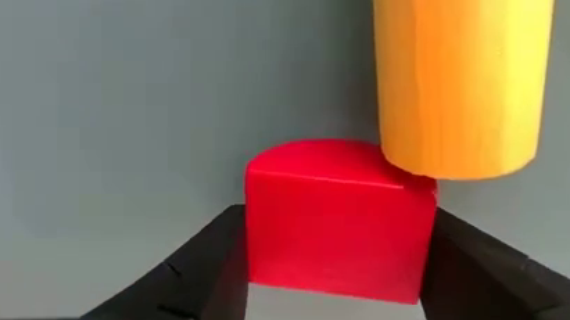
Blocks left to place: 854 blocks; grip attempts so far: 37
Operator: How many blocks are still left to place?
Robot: 854 blocks
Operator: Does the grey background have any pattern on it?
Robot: No, it looks plain and smooth, with only soft shading.
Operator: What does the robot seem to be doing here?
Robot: Gripping or placing a block
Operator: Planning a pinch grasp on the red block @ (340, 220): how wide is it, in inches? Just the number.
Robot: 1.5
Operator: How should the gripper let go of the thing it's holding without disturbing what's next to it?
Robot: Open the fingers slowly and back straight away so the neighbouring piece isn't bumped.
